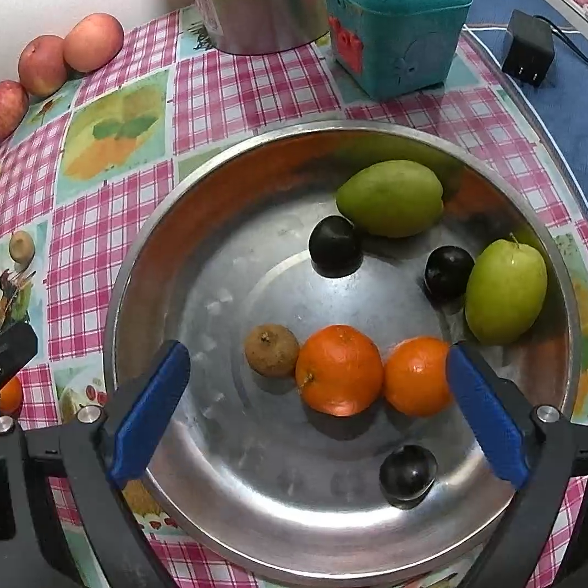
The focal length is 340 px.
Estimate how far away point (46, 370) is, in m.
0.18
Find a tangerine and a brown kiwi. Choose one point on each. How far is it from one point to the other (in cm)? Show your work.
Tangerine: at (339, 371), depth ≈ 13.1 cm
Brown kiwi: at (269, 345), depth ≈ 15.1 cm
Offset in the image plane ≈ 3.2 cm
Depth offset = 15.1 − 13.1 = 2.0 cm
Straight-line distance = √(offset in the image plane² + depth offset²) = √(3.2² + 2.0²) = 3.8 cm
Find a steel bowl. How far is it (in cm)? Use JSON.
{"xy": [272, 482], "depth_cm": 14.8}
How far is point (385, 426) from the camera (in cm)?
15.4
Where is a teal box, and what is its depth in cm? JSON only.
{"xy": [394, 30], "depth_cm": 16.3}
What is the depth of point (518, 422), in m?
0.07
